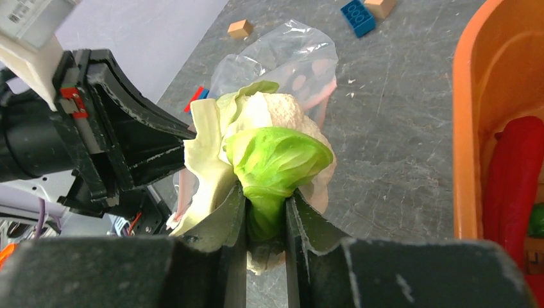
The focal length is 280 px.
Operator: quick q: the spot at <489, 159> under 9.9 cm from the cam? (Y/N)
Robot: N
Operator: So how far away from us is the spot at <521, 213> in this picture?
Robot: 20.0 cm
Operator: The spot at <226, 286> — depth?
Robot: 5.7 cm
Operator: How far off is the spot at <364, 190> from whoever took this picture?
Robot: 33.5 cm
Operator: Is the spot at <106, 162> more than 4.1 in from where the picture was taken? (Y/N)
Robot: Y
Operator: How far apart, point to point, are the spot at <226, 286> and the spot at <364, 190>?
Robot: 30.4 cm
